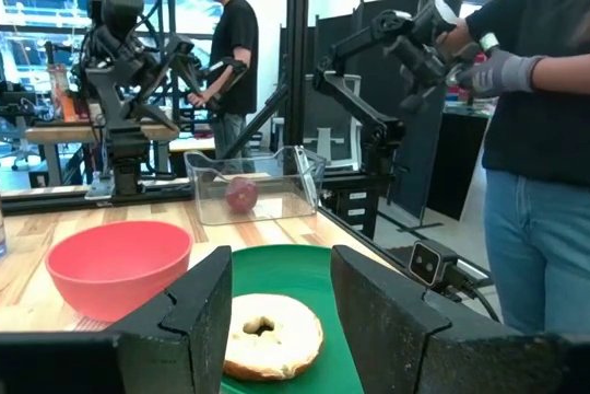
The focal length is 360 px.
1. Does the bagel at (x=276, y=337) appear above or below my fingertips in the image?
below
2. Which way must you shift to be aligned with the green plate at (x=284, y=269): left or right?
right
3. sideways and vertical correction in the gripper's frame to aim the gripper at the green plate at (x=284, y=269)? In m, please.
right 0.032 meters, down 0.181 meters
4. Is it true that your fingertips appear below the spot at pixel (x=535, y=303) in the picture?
no
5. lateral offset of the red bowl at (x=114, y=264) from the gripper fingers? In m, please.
left 0.178 meters
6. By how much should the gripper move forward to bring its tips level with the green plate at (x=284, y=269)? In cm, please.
29.7 centimeters
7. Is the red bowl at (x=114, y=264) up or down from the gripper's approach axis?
down
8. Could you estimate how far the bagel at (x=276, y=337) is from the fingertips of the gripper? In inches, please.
9.1 inches
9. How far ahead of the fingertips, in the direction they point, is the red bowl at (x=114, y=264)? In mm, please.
283 millimeters
